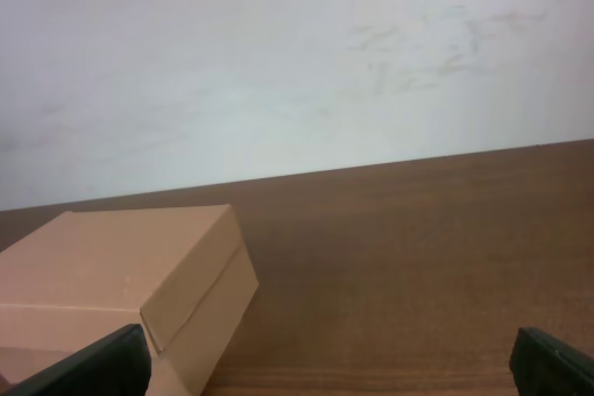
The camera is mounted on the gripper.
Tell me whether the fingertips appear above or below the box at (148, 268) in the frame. below
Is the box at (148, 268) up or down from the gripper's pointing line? down
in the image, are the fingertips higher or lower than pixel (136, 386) higher
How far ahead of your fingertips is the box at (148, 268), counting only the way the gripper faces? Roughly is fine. 16 centimetres
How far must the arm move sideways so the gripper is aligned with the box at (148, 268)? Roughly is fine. left 14 centimetres
